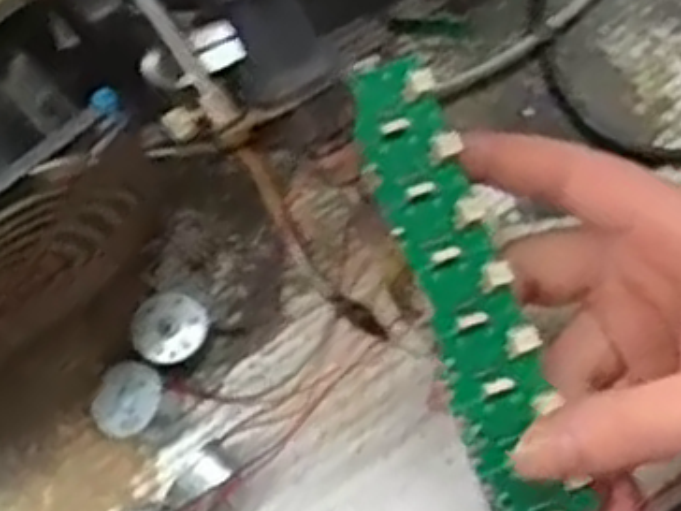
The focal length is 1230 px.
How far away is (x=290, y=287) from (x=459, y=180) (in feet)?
0.25

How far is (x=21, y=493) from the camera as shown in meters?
0.37

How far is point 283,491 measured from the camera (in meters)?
0.38

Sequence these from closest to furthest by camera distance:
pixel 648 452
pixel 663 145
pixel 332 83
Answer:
pixel 332 83, pixel 648 452, pixel 663 145

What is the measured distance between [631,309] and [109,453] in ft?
0.54

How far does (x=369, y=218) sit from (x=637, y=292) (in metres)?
0.10

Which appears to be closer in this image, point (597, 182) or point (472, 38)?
point (597, 182)

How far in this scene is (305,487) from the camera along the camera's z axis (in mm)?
383

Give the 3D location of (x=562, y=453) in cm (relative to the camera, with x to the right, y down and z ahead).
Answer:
(5.8, 5.3, 33.0)

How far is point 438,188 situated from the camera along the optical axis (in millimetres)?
354

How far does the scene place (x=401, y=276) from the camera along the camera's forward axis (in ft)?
1.01

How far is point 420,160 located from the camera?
0.35 m

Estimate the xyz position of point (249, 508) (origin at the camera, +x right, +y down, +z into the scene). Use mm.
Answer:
(-28, 79, 380)

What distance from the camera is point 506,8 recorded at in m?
0.43

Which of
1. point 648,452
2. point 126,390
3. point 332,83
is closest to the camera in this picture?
point 332,83

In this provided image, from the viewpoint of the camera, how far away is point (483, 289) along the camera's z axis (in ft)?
1.15

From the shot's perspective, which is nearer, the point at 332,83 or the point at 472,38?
the point at 332,83

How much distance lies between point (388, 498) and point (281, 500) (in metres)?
0.03

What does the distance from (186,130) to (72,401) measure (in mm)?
128

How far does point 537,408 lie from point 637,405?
0.108ft

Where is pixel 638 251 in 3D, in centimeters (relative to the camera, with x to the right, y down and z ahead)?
(8.2, -0.1, 34.9)

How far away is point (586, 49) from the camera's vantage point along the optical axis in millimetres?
433

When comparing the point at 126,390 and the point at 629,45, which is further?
the point at 629,45
